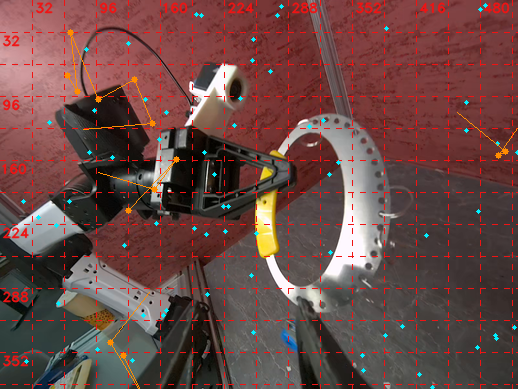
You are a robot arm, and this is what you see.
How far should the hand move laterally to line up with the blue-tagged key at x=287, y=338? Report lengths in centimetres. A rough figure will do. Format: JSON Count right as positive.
{"right_cm": 9}
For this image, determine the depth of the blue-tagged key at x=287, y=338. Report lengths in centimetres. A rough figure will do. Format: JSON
{"estimate_cm": 45}
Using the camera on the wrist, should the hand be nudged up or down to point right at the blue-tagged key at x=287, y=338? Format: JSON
{"estimate": "down"}
